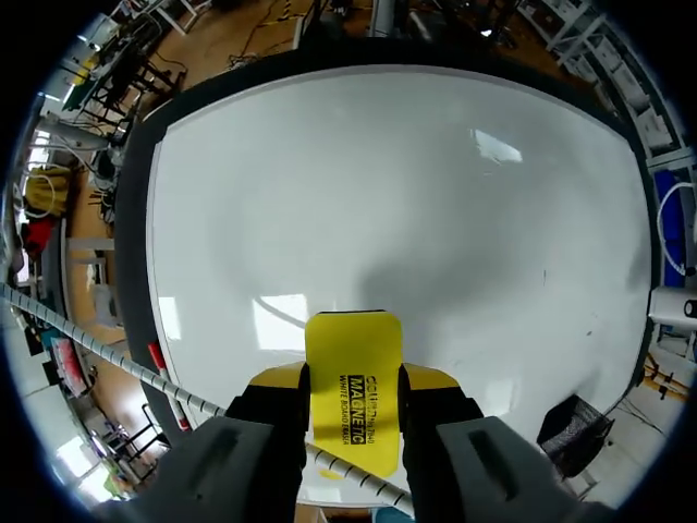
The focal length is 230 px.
Input: Compare the depth of the flat yellow block eraser at (351, 405) and the point at (406, 262). Which is farther?
a. the flat yellow block eraser at (351, 405) b. the point at (406, 262)
Output: b.
Input: From the camera, how far is the point at (528, 299)?
a. 17.7cm b. 29.8cm
Output: a.
Input: Looking at this photo, what's the depth of the point at (223, 246)?
a. 7.0cm b. 19.3cm c. 4.2cm d. 11.6cm
Output: b.
Input: Along the viewing direction, how far away is the point at (471, 384)?
a. 4.1cm b. 18.5cm c. 8.7cm d. 1.9cm
Output: b.
Input: How far off is the point at (264, 323) from whoever took this picture?
a. 11.3cm b. 19.4cm
Output: b.
Input: How far away does the point at (378, 144) sit from the point where this was shot?
a. 29.9cm b. 18.0cm
Output: b.
Input: distance from camera to the point at (351, 151)?
a. 18.2cm b. 29.9cm
Output: a.
